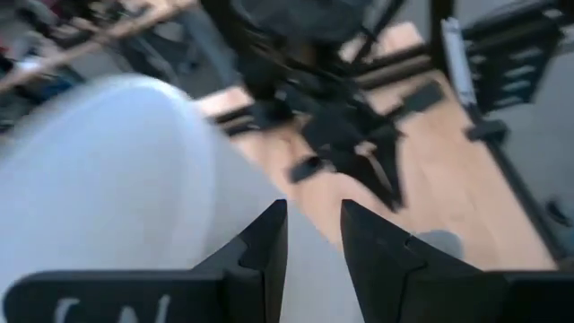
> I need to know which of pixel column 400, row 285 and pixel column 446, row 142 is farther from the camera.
Pixel column 446, row 142.
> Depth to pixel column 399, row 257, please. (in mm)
64mm.
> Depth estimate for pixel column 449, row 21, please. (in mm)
525mm.
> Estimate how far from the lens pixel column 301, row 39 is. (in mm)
247mm.
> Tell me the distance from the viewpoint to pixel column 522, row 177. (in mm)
440mm.
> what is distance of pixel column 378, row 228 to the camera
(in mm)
80mm.
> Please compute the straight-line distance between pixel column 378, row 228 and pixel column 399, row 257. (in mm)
16mm.
